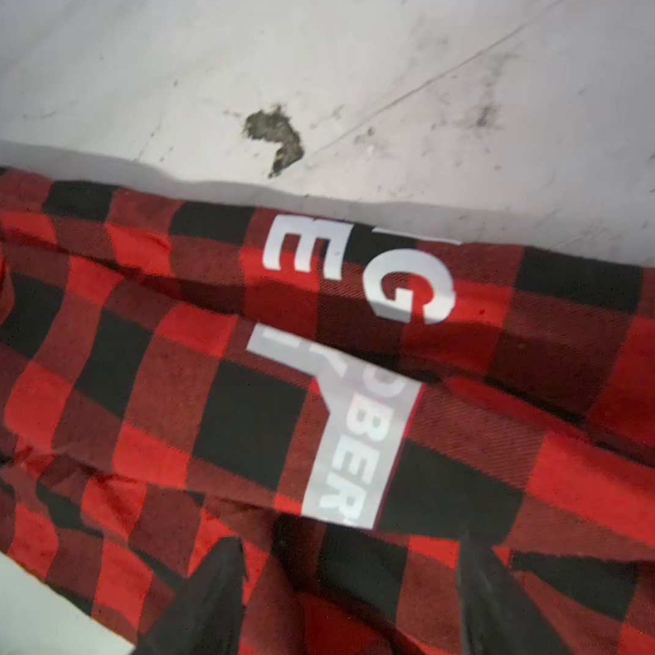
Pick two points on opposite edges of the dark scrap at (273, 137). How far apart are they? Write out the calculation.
True span ≈ 2.8 cm
Endpoints: (257, 110), (290, 165)
Span in pixels = sqrt((290 - 257)^2 + (165 - 110)^2) = 64 px
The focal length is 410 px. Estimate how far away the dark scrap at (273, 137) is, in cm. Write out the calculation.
Depth = focal length * true span / span in pixels = 410 * 2.8 / 64 = 17.9 cm
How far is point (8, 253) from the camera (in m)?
0.220
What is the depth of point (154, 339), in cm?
17.8
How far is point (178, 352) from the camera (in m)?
0.172
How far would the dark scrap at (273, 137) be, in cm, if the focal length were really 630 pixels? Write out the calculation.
Depth = focal length * true span / span in pixels = 630 * 2.8 / 64 = 27.6 cm
